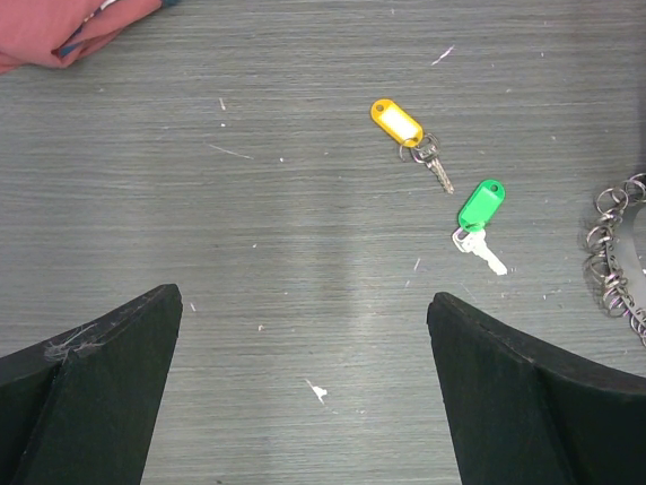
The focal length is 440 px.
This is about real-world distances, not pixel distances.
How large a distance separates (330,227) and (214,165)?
10.6cm

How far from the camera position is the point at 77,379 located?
8.3 cm

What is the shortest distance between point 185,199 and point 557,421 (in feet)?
1.06

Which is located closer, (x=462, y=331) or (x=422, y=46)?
(x=462, y=331)

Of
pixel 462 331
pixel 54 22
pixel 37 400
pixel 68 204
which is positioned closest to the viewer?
pixel 37 400

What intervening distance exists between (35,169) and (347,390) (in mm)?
309

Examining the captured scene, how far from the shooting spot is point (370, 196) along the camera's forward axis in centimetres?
35.9

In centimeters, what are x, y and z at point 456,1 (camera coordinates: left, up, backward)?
(-11.1, 20.0, -37.0)

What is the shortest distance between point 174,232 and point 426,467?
0.27 m

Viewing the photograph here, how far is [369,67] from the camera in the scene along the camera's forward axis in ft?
1.20

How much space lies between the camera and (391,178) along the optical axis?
36.0cm

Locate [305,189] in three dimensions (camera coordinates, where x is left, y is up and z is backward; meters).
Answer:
(0.014, 0.043, -0.357)

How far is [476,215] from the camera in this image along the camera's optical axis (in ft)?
1.17

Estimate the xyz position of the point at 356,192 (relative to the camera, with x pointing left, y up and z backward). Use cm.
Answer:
(-2.7, 4.0, -35.8)

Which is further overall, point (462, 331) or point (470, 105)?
point (470, 105)

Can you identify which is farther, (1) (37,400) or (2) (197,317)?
(2) (197,317)

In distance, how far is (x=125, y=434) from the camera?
0.344 feet

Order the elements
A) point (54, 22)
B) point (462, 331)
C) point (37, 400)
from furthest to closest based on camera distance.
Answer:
point (54, 22) > point (462, 331) > point (37, 400)

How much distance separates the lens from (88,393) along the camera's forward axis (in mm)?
87

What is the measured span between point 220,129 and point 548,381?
1.073 ft

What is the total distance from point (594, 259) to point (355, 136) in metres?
0.22

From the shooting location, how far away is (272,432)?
346 mm

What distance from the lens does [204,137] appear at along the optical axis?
356mm
